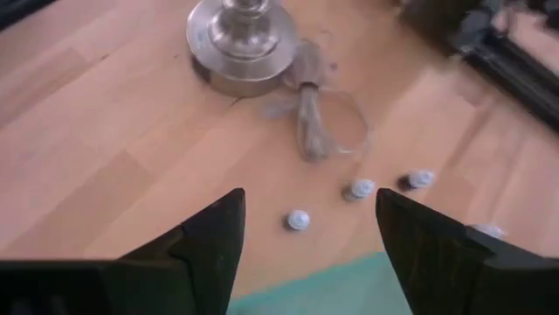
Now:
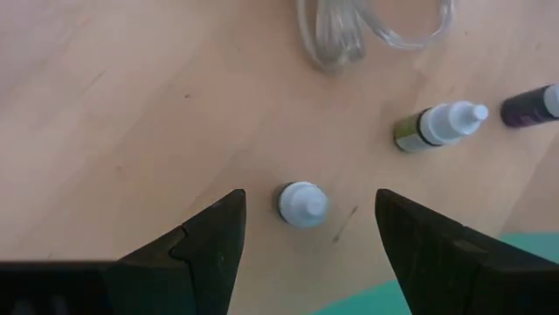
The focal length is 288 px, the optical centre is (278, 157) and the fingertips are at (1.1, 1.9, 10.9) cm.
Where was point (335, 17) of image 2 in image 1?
[314, 137]
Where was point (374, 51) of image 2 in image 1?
[332, 153]
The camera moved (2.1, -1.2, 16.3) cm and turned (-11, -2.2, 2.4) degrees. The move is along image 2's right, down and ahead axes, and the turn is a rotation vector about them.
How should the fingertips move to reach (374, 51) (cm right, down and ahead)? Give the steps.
Match in image 1: (332, 153)
Lens distortion: small
Without the rotation = (332, 153) rotated by (11, 2.2, -2.4) degrees = (344, 94)
Shift in y = 94 - 51 = 43 px
Pixels from centre = 94 - 157 = -63 px
Depth = (focal length * move down - pixels from centre * move ahead) / shift = (288 * (-1.2) - (-63) * 16.3) / 43 = (-345.6 - (-1026.9)) / 43 = 681.3 / 43 = 15.8 cm
Right of the camera = (x - centre x) * depth / focal length = (374 - 278) * 15.8 / 288 = 5.3 cm
Down from the camera = (y - centre y) * depth / focal length = (51 - 157) * 15.8 / 288 = -5.8 cm
Offset = (right, down, depth) - fingertips = (5.3, -5.8, 15.8) - (1.1, 1.9, 10.9) = (4.2, -7.7, 4.9) cm
Would closing now pinch that exact spot? no
